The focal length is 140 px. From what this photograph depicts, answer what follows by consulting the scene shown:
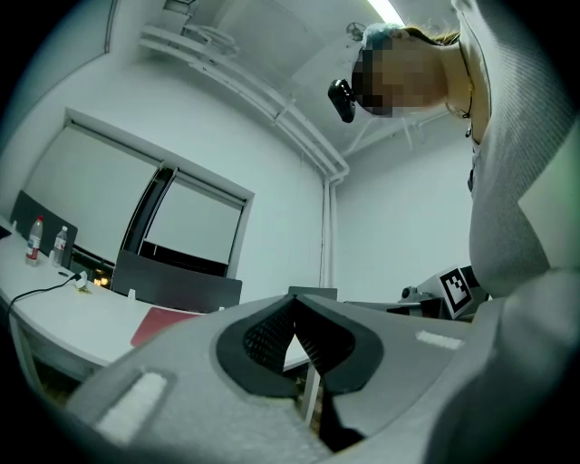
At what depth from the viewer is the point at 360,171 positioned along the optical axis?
82.33 inches

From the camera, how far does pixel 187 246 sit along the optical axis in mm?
911

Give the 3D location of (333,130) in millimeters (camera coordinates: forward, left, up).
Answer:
(2091, -762, 1788)

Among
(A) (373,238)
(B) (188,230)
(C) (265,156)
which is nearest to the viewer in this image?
(B) (188,230)

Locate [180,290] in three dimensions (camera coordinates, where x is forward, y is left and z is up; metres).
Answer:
(0.631, 0.640, -0.353)

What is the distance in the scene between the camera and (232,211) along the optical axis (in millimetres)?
1235

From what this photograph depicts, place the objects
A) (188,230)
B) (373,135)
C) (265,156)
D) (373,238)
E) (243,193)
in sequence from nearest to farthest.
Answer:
1. (188,230)
2. (243,193)
3. (265,156)
4. (373,238)
5. (373,135)

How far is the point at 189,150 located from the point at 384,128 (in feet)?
8.798

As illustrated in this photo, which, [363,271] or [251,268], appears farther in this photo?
[363,271]

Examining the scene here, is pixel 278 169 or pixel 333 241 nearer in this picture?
pixel 278 169

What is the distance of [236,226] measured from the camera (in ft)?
4.069

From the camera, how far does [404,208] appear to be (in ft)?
4.702

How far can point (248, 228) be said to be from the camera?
1108 millimetres

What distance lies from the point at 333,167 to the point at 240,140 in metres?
1.394

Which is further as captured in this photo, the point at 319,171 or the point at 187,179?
the point at 319,171

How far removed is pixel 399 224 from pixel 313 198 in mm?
1185

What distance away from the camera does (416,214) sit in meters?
1.313

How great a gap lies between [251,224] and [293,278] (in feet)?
2.231

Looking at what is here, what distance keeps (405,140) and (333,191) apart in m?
1.576

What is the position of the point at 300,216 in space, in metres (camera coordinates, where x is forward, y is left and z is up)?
(1.602, -0.115, 0.164)

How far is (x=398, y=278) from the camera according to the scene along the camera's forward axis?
4.128ft

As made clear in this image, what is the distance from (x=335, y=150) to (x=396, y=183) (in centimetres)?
98.0

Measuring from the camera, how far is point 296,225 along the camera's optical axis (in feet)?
5.018
